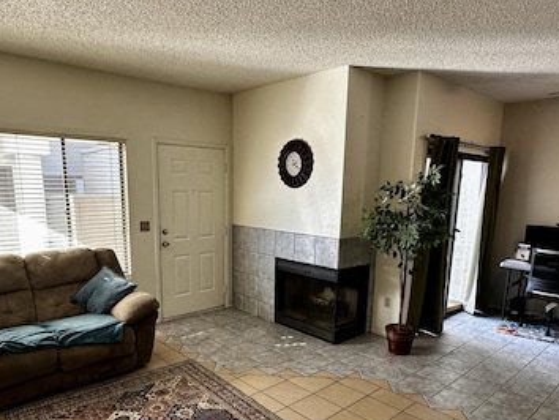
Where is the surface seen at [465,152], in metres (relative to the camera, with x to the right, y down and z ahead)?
(2.02, -0.59, 4.78)

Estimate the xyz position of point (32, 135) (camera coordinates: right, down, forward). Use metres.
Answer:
(-2.14, -0.62, 3.62)

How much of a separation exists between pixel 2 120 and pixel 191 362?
2.53 meters

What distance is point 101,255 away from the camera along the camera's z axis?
3707mm

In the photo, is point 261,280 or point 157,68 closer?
point 157,68

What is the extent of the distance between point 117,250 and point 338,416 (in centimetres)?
276

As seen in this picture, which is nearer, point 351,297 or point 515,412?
point 515,412

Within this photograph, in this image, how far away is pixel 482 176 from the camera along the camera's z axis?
5197 millimetres

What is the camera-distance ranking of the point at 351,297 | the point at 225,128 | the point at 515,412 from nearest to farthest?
the point at 515,412 → the point at 351,297 → the point at 225,128

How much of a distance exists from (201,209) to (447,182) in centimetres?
263

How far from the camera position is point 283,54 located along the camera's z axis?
3.48 m

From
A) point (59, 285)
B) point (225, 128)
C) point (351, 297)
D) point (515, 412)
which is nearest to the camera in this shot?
point (515, 412)

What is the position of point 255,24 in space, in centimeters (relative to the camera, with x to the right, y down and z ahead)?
(-17, -114, 282)

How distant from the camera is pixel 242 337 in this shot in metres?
4.05

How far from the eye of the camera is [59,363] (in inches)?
108

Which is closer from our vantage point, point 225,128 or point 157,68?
point 157,68

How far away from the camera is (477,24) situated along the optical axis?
9.04 ft

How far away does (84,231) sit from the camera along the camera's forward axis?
394 centimetres

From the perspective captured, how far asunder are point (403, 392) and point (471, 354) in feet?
3.83

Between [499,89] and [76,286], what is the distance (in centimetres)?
458

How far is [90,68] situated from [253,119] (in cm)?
169

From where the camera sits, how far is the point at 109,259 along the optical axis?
373 centimetres

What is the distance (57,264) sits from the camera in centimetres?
340
